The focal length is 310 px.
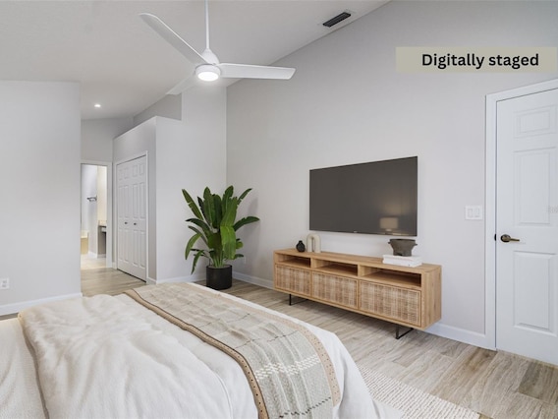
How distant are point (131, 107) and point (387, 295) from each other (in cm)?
499

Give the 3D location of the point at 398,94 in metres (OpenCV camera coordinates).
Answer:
(1.16, -1.12, 3.12)

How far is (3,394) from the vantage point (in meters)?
0.97

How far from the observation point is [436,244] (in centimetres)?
288

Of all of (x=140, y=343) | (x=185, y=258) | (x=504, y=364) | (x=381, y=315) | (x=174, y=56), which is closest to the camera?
(x=140, y=343)

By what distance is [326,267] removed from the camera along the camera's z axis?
3.49 metres

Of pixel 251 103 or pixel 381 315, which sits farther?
pixel 251 103

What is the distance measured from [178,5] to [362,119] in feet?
6.72

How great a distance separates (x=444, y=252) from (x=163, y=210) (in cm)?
362

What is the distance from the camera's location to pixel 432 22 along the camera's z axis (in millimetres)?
2892

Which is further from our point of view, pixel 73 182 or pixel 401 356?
pixel 73 182

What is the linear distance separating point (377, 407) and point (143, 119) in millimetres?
5638

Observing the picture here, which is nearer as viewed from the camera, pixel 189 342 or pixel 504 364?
pixel 189 342

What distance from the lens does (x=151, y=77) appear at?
3971 mm

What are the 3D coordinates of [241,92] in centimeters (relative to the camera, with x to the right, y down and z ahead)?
(-60, -183, 493)

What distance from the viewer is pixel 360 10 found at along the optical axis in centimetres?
326

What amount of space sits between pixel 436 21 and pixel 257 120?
2499 millimetres

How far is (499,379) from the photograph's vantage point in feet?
7.08

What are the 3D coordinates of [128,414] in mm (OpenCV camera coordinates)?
(-443, 601, 905)

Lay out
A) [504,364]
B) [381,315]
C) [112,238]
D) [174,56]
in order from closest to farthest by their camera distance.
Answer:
[504,364], [381,315], [174,56], [112,238]

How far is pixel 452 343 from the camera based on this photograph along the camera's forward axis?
2.71m

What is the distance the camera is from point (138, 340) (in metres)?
1.24

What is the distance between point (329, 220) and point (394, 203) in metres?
0.80
